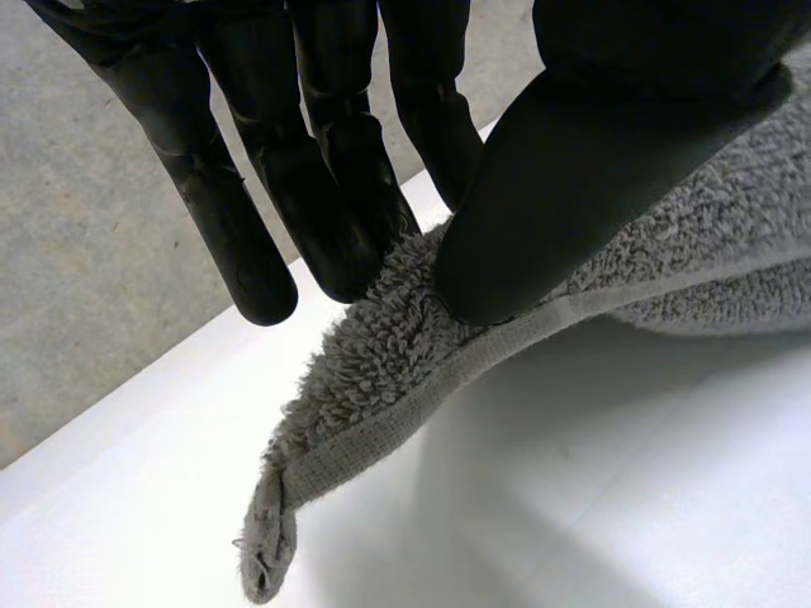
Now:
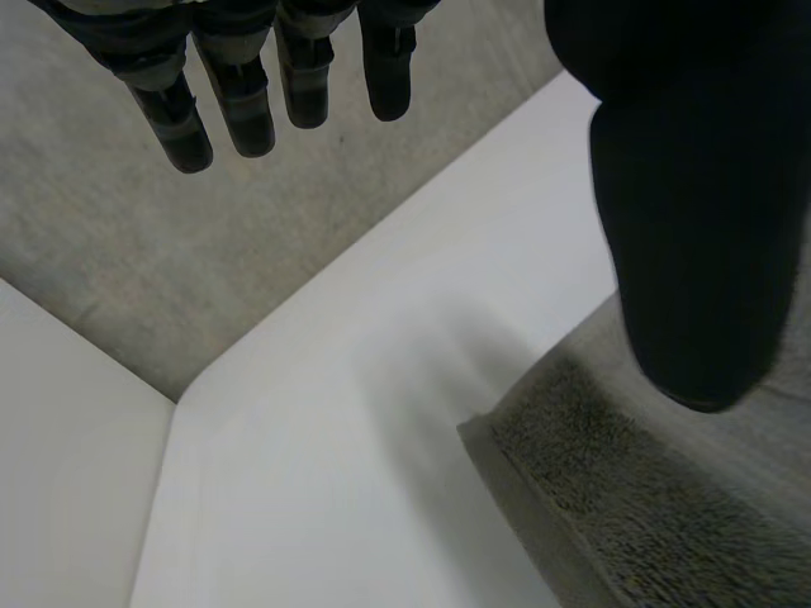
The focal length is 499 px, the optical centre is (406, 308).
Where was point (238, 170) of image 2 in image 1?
[65, 264]
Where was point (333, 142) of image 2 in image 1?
[168, 245]
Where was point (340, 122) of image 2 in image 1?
[175, 228]
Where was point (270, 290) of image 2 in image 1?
[89, 385]
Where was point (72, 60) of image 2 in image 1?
out of view
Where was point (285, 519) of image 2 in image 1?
out of view
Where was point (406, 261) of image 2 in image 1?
[227, 352]
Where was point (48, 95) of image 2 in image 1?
out of view
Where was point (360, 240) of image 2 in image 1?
[190, 336]
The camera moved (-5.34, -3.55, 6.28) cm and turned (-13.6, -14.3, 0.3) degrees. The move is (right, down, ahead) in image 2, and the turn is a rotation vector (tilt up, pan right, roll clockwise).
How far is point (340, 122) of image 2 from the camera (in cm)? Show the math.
Match in image 1: (175, 228)
Lens distortion: small
Corrected for the turn = (175, 228) rotated by (13.6, 14.3, -0.3) degrees = (303, 112)
Parallax in x = 303 − 340 = -37 px
Pixels from centre = 303 − 406 = -103 px
Depth = (focal length × move right − pixels from centre × move ahead) ÷ parallax = (499 × (-5.34) − (-103) × 6.28) ÷ (-37) = (-2664.66 − (-646.84)) ÷ (-37) = -2017.82 ÷ (-37) = 54.5 cm
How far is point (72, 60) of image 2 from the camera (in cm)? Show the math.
Match in image 1: out of view, so can't triangulate
Depth ≈ 45.5 cm
